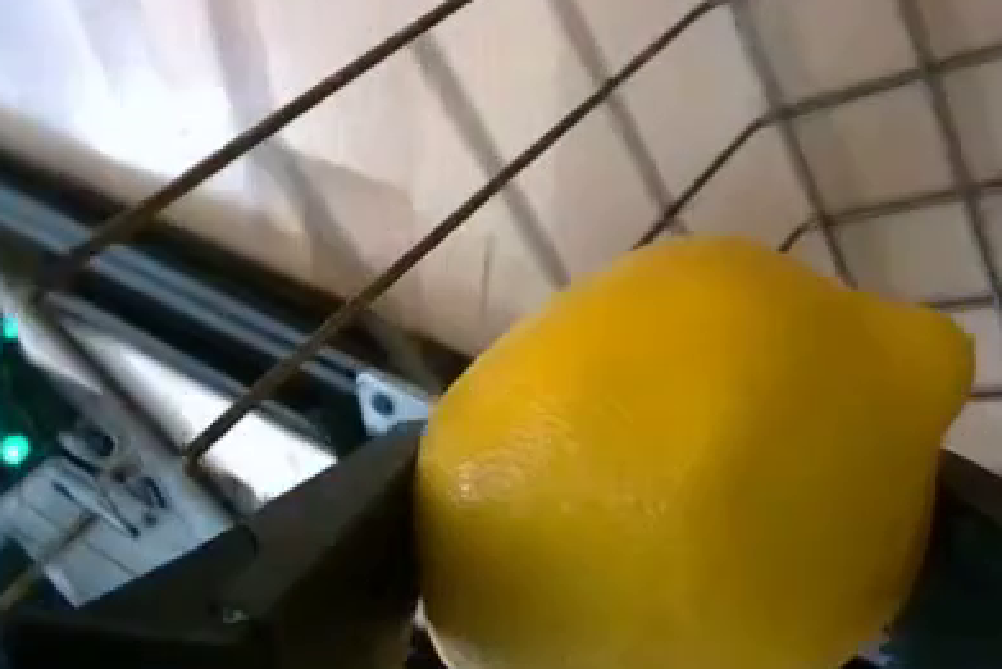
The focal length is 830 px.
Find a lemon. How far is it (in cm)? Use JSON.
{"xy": [680, 449], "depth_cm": 7.4}
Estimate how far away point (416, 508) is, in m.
0.089
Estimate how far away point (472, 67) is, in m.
0.199
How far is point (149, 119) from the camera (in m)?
0.277
